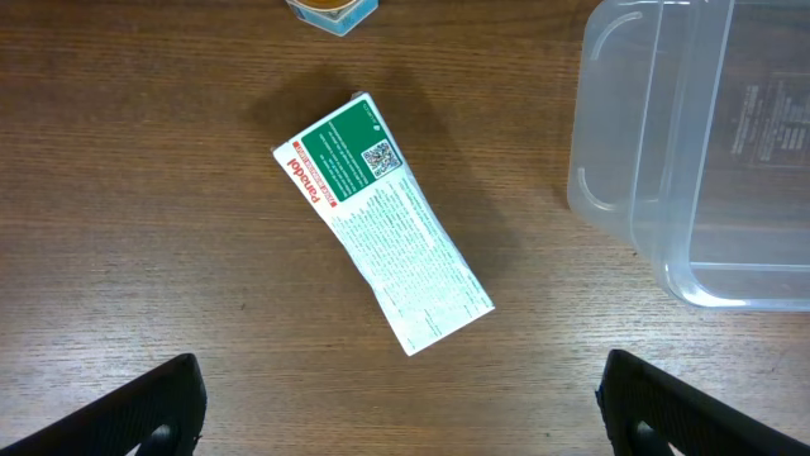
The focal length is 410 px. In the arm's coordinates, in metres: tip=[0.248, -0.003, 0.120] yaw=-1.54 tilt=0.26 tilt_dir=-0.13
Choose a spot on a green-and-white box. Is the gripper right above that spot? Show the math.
Green-and-white box: at (381, 221)
Spot straight below the gripper: (395, 257)
Offset right in the image ≈ -0.006 m
Offset up in the image ≈ 0.018 m
Image right, in the arm's axes = (cos(yaw), sin(yaw)) = (cos(-1.54), sin(-1.54)) = (0.031, -1.000)
Image up, in the arm's axes = (-sin(yaw), cos(yaw)) = (1.000, 0.031)
Move = offset right × image right + offset up × image up = -0.006 × (0.031, -1.000) + 0.018 × (1.000, 0.031) = (0.018, 0.007) m
Goal = tip + move = (0.248, -0.003) + (0.018, 0.007) = (0.266, 0.004) m
Length of the move = √(0.018² + 0.007²) = 0.019 m
Lined up (within 0.02 m)? 0.019 < 0.02, so yes
